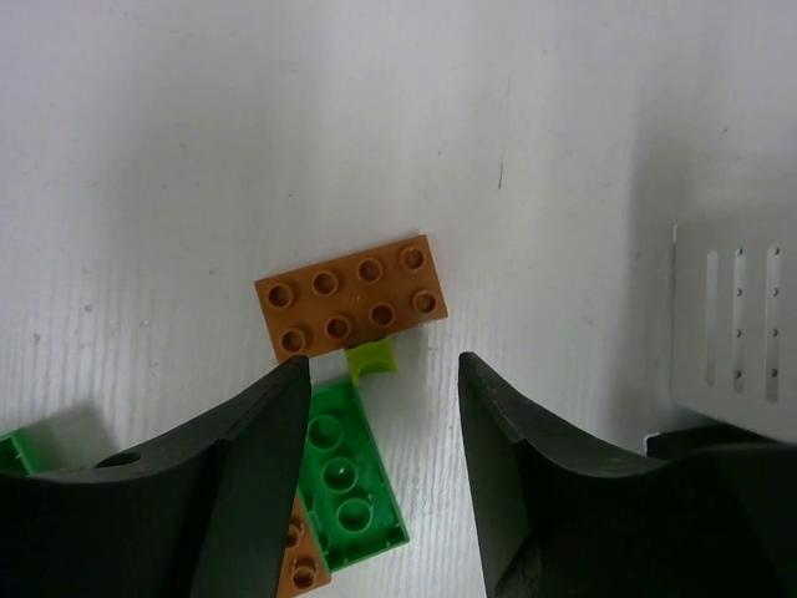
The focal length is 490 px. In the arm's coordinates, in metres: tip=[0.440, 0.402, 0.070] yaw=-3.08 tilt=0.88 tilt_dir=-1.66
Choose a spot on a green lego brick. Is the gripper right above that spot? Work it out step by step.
Green lego brick: at (369, 358)
Going straight down, the gripper lands at: (375, 357)
Gap right in the picture ≈ -0.002 m
Gap up in the picture ≈ 0.000 m
Picture right, in the arm's axes = (cos(yaw), sin(yaw)) = (cos(-3.08), sin(-3.08)) = (-0.998, -0.062)
Picture up, in the arm's axes = (-sin(yaw), cos(yaw)) = (0.062, -0.998)
Move = gap right · picture right + gap up · picture up = -0.002 · (-0.998, -0.062) + 0.000 · (0.062, -0.998) = (0.002, 0.000) m
New position = tip + move = (0.440, 0.402) + (0.002, 0.000) = (0.442, 0.402) m
Distance to move = √(0.002² + 0.000²) = 0.002 m
Lined up (within 0.02 m)? 0.002 < 0.02, so yes
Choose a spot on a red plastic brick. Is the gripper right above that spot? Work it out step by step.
Red plastic brick: at (358, 298)
Going straight down, the gripper lands at: (375, 357)
Gap right in the picture ≈ -0.006 m
Gap up in the picture ≈ 0.020 m
Picture right, in the arm's axes = (cos(yaw), sin(yaw)) = (cos(-3.08), sin(-3.08)) = (-0.998, -0.062)
Picture up, in the arm's axes = (-sin(yaw), cos(yaw)) = (0.062, -0.998)
Move = gap right · picture right + gap up · picture up = -0.006 · (-0.998, -0.062) + 0.020 · (0.062, -0.998) = (0.007, -0.020) m
New position = tip + move = (0.440, 0.402) + (0.007, -0.020) = (0.447, 0.382) m
Distance to move = √(0.007² + (-0.020)²) = 0.021 m
Lined up (within 0.02 m)? 0.021 ≥ 0.02, so no
